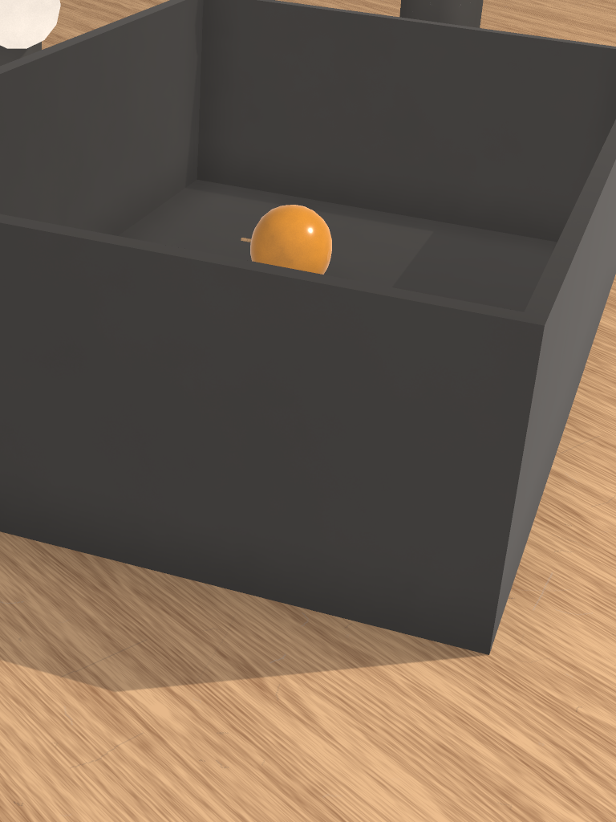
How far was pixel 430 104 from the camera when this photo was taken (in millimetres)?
1127

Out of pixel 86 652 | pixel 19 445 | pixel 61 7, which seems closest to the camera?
pixel 86 652

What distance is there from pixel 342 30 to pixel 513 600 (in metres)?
0.621

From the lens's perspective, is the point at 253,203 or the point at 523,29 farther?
the point at 523,29

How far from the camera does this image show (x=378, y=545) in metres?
0.621

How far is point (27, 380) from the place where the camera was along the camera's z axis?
2.111 ft

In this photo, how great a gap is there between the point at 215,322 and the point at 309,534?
112 millimetres

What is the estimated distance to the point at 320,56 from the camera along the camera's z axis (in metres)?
1.139

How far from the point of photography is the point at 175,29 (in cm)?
110.5

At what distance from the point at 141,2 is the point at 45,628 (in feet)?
4.981

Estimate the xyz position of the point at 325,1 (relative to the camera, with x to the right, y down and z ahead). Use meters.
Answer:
(0.027, -0.639, 2.071)

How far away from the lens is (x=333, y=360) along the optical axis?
587 millimetres

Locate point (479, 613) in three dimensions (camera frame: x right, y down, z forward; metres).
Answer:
(0.080, 0.094, 0.619)

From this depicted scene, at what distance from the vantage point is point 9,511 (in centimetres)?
68.2

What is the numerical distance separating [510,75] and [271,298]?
590mm

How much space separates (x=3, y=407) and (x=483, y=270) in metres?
0.518

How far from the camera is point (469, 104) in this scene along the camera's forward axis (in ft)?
3.664

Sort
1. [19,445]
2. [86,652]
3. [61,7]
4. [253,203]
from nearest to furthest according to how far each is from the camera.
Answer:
[86,652]
[19,445]
[253,203]
[61,7]

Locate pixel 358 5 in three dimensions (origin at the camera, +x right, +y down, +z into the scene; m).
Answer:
(0.079, -0.629, 2.061)

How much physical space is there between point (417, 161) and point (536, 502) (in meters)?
0.498

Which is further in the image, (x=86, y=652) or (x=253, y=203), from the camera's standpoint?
(x=253, y=203)

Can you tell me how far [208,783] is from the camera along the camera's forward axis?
0.539 metres
